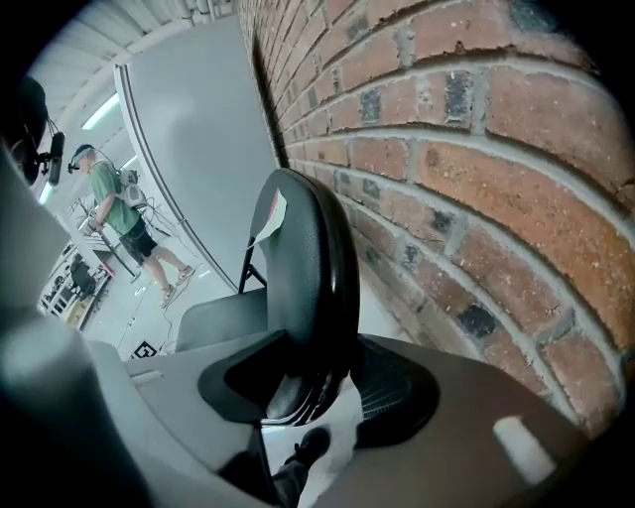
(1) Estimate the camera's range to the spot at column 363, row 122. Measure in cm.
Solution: 14.7 centimetres
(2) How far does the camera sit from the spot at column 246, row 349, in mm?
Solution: 63 millimetres
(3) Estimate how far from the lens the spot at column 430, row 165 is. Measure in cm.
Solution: 10.3 centimetres
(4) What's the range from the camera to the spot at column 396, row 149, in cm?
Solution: 12.9 centimetres
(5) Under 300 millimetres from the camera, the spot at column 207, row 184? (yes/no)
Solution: no
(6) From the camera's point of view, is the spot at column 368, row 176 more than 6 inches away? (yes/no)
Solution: yes
